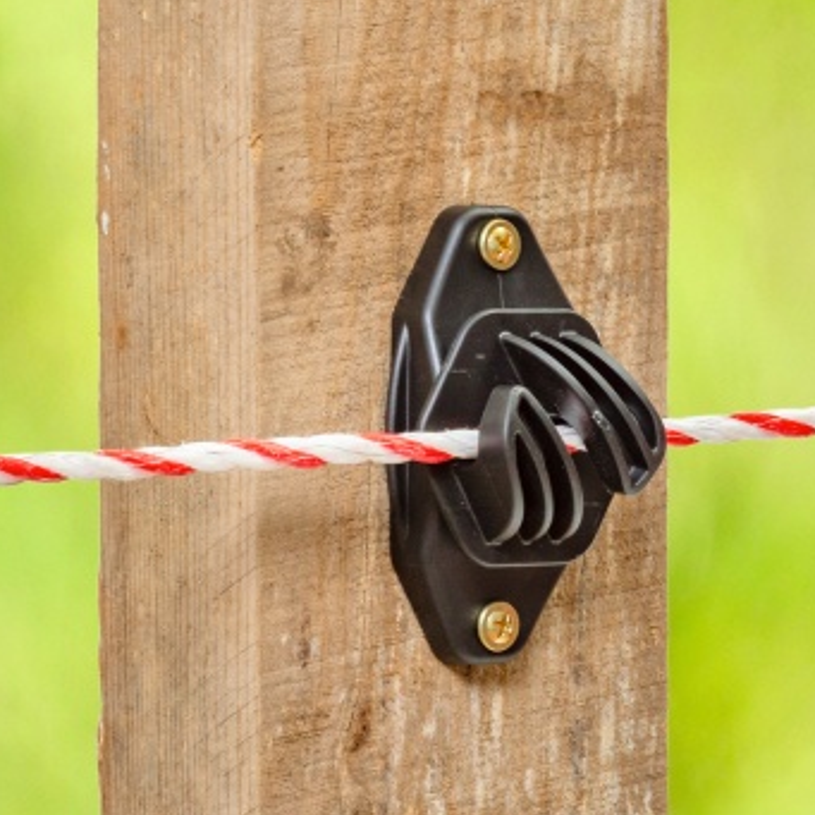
**Straight-line distance, the spot at pixel (x=213, y=194) to the black plastic insulator seen at (x=517, y=421)? A rough figure will do.**
3 in.

**Estimate depth: the black plastic insulator seen at (x=517, y=421). A rough figure will do.**
27 in.

**How far is the spot at pixel (x=462, y=266) from where the picture was taken? A rough figure will do.**
27 in.

**Tell me if the spot at pixel (x=536, y=132) is beyond 10 in from the camera. Yes or no?**
Yes.

